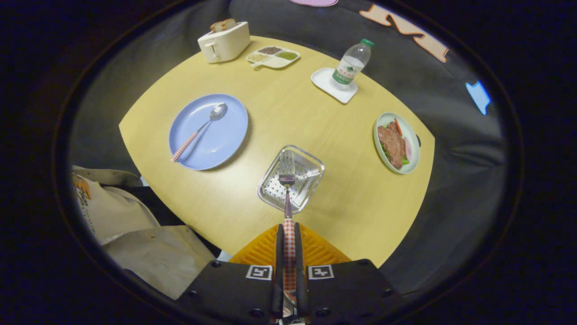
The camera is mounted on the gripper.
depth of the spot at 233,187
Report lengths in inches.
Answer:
about 12.1 inches
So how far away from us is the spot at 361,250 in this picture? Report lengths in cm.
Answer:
about 31.1 centimetres
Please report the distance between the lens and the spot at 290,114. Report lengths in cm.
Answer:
about 34.7 centimetres
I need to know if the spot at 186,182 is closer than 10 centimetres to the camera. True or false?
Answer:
false
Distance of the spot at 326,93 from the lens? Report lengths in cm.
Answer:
about 37.2 centimetres
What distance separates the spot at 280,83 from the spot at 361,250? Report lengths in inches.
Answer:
about 23.0 inches
